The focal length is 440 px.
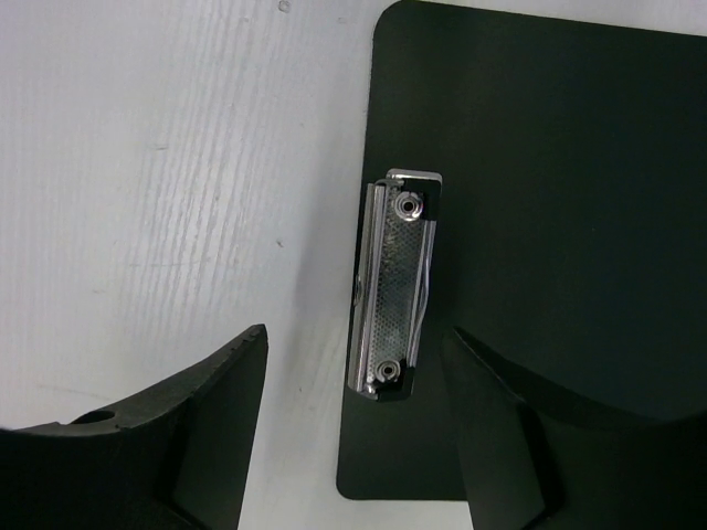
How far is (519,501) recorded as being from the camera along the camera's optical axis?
0.260ft

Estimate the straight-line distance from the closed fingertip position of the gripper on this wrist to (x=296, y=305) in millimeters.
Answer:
41

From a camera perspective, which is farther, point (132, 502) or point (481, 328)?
point (481, 328)

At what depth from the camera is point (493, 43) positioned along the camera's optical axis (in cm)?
15.6

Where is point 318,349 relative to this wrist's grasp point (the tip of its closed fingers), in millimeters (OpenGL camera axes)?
(-15, -12, -38)

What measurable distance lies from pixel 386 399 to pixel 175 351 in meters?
0.09

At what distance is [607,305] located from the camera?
18.8cm

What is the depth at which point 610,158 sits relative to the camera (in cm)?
17.0

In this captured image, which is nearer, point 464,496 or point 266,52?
point 266,52

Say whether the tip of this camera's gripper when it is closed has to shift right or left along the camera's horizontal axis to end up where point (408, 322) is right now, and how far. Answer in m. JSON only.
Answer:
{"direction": "right", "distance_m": 0.023}

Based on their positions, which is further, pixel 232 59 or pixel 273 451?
pixel 273 451

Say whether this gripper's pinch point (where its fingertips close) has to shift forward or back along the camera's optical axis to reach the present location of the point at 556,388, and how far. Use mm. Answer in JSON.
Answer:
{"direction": "back", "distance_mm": 59}

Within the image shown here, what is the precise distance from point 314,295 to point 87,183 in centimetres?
9.6

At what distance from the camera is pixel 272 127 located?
16.1 cm

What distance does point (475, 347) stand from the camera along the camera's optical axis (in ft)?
0.39

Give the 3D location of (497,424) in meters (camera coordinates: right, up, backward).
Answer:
(0.029, -0.033, -0.091)

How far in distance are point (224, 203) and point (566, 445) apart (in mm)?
143

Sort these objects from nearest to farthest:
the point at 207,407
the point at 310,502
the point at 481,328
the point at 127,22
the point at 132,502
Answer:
the point at 132,502
the point at 207,407
the point at 127,22
the point at 481,328
the point at 310,502

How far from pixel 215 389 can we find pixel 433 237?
10.6 centimetres

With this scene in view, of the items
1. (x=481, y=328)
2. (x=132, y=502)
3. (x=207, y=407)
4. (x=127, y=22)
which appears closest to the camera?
(x=132, y=502)

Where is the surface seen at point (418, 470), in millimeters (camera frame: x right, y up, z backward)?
(28, -98, -208)

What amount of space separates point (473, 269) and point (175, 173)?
124mm

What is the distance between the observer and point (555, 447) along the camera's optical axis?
6.5cm

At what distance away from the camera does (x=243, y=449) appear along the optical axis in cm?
11.8

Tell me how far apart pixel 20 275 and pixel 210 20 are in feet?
0.41

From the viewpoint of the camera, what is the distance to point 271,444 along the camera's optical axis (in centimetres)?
19.9

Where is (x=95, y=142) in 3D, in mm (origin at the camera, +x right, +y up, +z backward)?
(-97, 46, -159)
